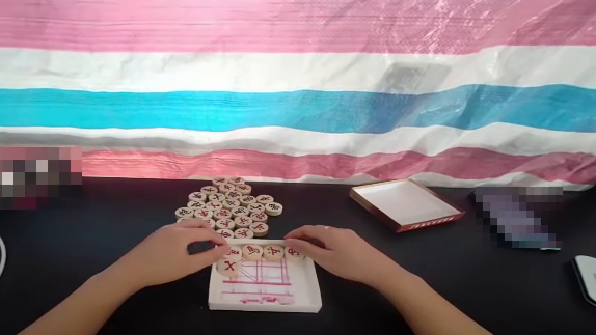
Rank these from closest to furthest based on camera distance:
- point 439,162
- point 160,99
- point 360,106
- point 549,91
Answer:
point 160,99, point 360,106, point 549,91, point 439,162

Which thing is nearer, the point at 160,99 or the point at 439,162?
the point at 160,99

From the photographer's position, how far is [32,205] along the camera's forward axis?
470 mm

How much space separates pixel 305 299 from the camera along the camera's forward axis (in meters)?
0.338

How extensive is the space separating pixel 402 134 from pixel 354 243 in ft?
0.829

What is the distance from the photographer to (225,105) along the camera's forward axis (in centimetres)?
44.0

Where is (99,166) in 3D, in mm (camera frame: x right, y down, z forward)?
(-331, -4, 516)

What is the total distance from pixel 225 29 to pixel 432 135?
0.343 metres

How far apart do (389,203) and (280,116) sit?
23.5 centimetres

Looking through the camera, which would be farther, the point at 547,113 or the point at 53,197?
the point at 547,113

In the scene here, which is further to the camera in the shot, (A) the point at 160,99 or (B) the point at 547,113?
(B) the point at 547,113

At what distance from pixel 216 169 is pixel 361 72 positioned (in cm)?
28.2

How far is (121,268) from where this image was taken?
0.278 m

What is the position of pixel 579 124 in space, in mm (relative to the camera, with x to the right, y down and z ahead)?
(380, -69, 554)

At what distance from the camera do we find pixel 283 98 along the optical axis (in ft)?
1.468

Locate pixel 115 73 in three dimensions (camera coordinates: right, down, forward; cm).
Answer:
(-21.0, -14.0, 38.2)

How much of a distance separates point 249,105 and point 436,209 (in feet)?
1.137

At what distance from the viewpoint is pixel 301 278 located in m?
0.371

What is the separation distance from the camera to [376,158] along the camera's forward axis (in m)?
0.565

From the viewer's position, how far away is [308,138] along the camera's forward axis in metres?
0.505

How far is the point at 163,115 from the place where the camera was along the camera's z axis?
44.1 cm

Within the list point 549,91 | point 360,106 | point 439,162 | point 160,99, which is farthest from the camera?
point 439,162

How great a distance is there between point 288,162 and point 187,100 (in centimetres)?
19.7
